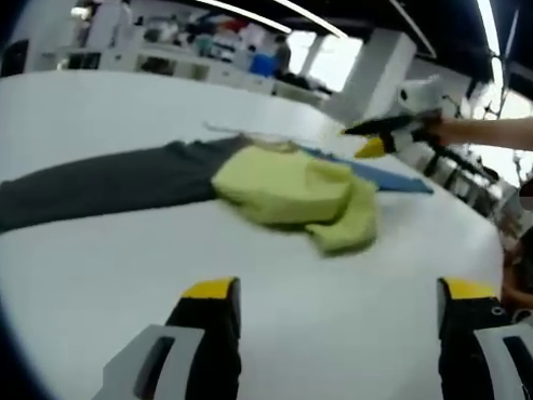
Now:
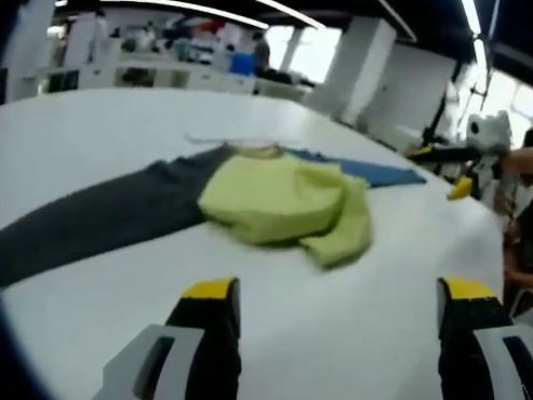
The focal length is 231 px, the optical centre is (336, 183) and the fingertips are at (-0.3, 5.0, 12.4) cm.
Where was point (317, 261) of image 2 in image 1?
[321, 246]
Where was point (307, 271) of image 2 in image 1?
[311, 256]
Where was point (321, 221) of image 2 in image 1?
[327, 211]
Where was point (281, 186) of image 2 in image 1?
[292, 177]
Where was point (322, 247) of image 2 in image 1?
[327, 234]
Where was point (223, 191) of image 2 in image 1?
[236, 175]
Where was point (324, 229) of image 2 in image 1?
[330, 220]
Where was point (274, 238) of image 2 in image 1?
[280, 220]
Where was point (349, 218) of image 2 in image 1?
[354, 212]
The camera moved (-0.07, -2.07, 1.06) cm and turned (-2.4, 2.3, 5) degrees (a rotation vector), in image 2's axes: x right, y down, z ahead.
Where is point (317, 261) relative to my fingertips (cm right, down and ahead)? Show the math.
Same point in image 1: (321, 246)
Lens distortion: small
Corrected for the turn = (321, 246) rotated by (2.4, -2.3, -5) degrees = (317, 237)
Shift in y = 237 − 261 = -24 px
Pixels from centre = 237 − 183 = 54 px
Depth = (focal length × move down − pixels from centre × move ahead) / shift = (231 × (-2.07) − 54 × 1.06) / (-24) = (-478.17 − 57.24) / (-24) = -535.41 / (-24) = 22.3 cm
Right of the camera ≈ -1.9 cm
Down from the camera ≈ 7.9 cm
From the fingertips = (right, down, depth) − fingertips = (-1.9, 7.9, 22.3) − (-0.3, 5.0, 12.4) = (-1.6, 2.9, 9.9) cm
Between the fingers? no
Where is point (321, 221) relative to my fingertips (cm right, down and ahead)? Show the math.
Same point in image 1: (327, 211)
Lens distortion: small
Corrected for the turn = (327, 211) rotated by (2.4, -2.3, -5) degrees = (320, 202)
Shift in y = 202 − 221 = -19 px
Pixels from centre = 202 − 183 = 19 px
Depth = (focal length × move down − pixels from centre × move ahead) / shift = (231 × (-2.07) − 19 × 1.06) / (-19) = (-478.17 − 20.14) / (-19) = -498.31 / (-19) = 26.2 cm
Right of the camera = (x − centre x) × depth / focal length = (321 − 336) × 26.2 / 231 = -1.7 cm
Down from the camera = (y − centre y) × depth / focal length = (221 − 183) × 26.2 / 231 = 4.3 cm
From the fingertips = (right, down, depth) − fingertips = (-1.7, 4.3, 26.2) − (-0.3, 5.0, 12.4) = (-1.4, -0.7, 13.8) cm
Between the fingers? no
